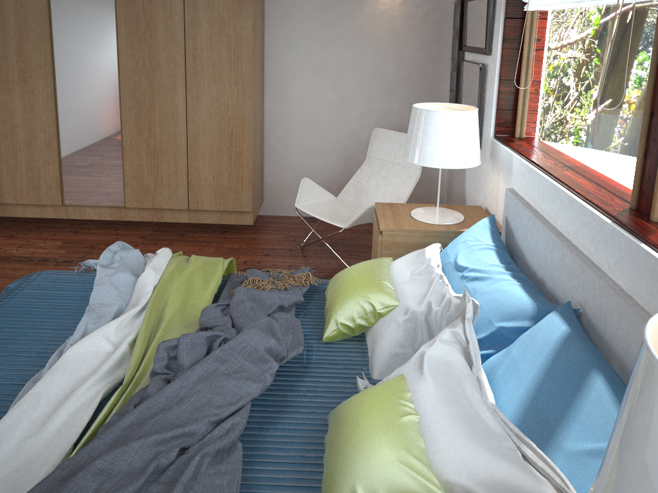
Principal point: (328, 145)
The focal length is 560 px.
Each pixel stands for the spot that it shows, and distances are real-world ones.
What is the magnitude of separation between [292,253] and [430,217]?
3.90ft

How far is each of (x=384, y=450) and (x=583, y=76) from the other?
65.7 inches

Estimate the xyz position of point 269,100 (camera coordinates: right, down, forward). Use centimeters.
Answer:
(-46, -34, 431)

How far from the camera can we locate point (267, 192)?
445 cm

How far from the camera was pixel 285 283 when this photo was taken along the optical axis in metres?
2.47

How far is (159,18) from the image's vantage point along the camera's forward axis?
3610mm

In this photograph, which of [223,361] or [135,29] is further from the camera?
[135,29]

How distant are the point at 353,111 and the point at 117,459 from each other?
3.22 metres

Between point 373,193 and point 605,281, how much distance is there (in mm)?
2229

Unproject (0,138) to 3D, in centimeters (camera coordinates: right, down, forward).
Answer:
(-222, -4, 379)

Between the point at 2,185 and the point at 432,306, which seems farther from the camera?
the point at 2,185

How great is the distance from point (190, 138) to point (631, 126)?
2.70 metres

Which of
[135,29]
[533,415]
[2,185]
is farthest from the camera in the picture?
[2,185]

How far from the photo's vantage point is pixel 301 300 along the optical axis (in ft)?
7.54

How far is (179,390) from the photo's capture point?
1602mm

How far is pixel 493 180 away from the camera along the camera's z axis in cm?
306

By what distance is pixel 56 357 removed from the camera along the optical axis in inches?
74.4

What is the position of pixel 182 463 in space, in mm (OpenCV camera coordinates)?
(-360, 782, 1374)

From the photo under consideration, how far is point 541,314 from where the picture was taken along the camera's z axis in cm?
189

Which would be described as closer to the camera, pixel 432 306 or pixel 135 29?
pixel 432 306

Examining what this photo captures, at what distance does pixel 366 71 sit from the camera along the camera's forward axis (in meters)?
4.25

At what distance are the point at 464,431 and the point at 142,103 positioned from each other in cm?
301

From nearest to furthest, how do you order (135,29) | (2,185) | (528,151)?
(528,151)
(135,29)
(2,185)
